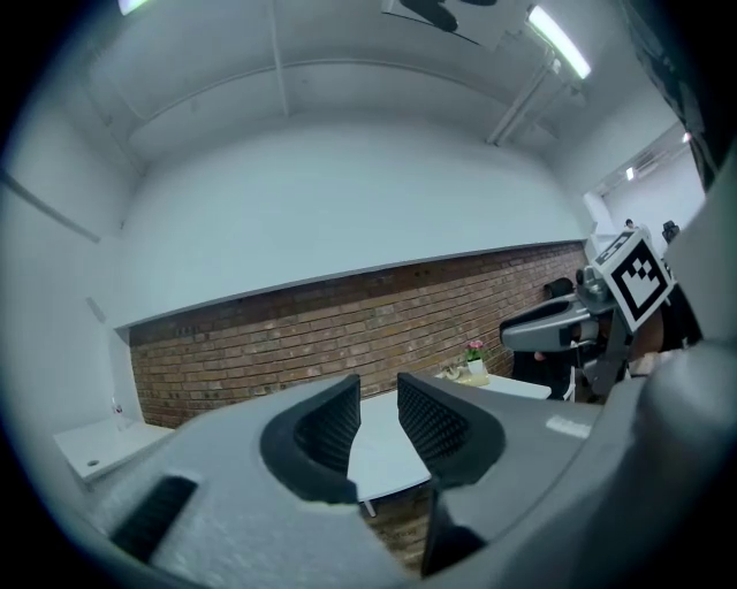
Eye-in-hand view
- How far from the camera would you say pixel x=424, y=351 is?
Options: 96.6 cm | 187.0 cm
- 96.6 cm
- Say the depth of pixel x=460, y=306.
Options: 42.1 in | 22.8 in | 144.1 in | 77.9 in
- 42.1 in
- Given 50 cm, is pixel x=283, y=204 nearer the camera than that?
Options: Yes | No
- No
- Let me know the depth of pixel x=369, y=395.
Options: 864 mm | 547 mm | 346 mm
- 864 mm
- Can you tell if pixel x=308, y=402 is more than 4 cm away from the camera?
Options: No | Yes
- Yes
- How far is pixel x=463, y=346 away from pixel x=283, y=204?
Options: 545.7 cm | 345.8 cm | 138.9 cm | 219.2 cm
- 138.9 cm
